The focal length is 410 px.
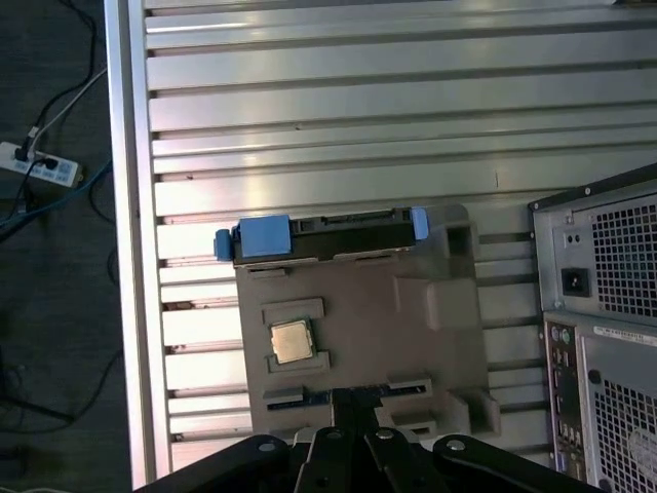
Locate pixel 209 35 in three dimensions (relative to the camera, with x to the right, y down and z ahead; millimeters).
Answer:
(-111, -207, 384)

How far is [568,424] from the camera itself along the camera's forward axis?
1.127 feet

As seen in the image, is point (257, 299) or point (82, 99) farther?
point (82, 99)

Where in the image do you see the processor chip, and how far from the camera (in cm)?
(292,341), 35.4 cm

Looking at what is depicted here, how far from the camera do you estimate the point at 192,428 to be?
370 millimetres

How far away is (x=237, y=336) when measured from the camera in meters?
0.373

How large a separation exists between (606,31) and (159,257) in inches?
18.97

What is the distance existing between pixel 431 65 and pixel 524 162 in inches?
5.06

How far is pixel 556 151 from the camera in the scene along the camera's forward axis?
1.276ft

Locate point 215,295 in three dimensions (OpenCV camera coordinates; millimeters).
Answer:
(-103, 39, 375)

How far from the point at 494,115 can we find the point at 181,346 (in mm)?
368

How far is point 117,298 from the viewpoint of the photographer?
3.932 ft

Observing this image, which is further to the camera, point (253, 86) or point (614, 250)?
point (253, 86)

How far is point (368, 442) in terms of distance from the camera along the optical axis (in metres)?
0.116

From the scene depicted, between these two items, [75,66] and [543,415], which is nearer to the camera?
[543,415]

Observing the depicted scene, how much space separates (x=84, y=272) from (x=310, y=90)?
1094 millimetres

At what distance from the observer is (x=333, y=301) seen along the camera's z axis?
0.367 meters

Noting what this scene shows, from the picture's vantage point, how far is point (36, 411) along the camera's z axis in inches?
45.49
